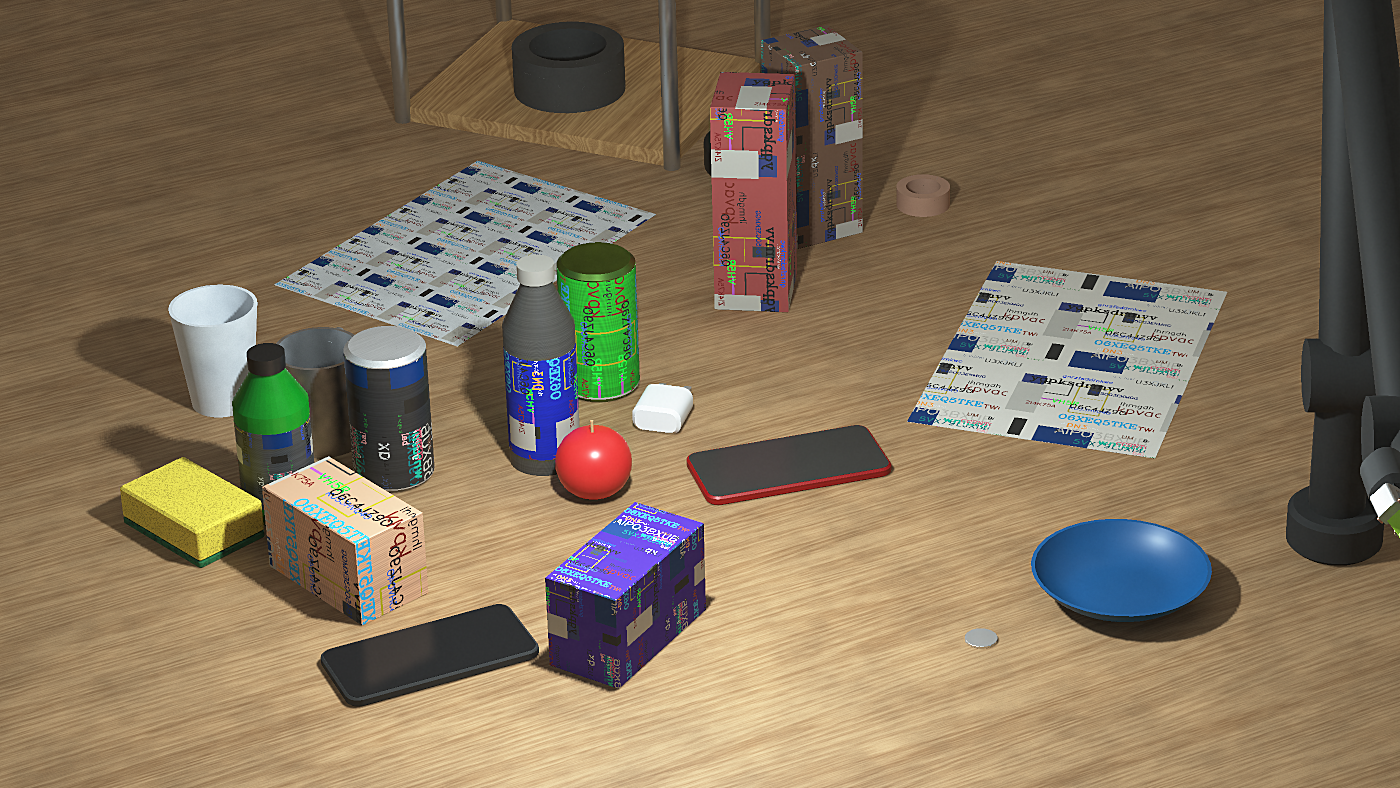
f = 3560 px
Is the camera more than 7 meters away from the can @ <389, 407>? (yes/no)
no
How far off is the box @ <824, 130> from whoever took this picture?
~3.19 meters
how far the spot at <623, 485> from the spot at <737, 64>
~0.80 meters
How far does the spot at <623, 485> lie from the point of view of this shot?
~2.86 meters
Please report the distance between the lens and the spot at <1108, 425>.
~2.95 meters
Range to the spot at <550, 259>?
~2.84 meters
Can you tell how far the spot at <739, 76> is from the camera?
~3.09 meters
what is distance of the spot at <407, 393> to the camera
~2.84 meters
